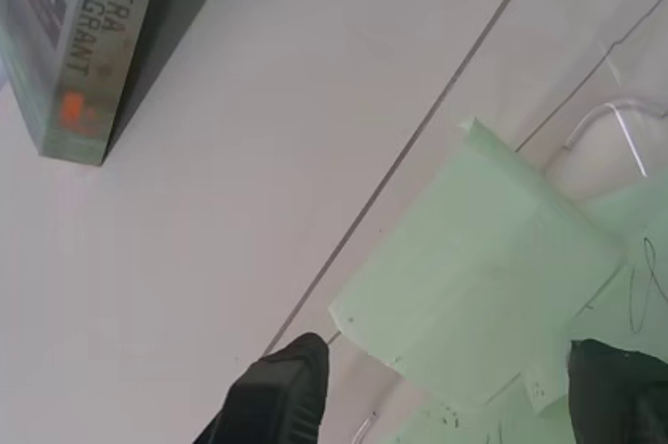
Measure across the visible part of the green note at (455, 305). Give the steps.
Real span ≈ 6.1 cm
Opposite edges: (401, 374), (551, 187)
Span in the image = √((551 − 401)² + (374 − 187)²) = 240 px
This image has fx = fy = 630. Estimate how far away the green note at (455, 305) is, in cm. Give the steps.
Distance from the camera = focal length × real span / span in the image = 630 × 6.1 / 240 = 16.0 cm
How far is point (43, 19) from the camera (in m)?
0.327
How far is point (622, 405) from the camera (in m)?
0.079
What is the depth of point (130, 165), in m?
0.342
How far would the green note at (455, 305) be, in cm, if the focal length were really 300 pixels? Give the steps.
Distance from the camera = focal length × real span / span in the image = 300 × 6.1 / 240 = 7.6 cm
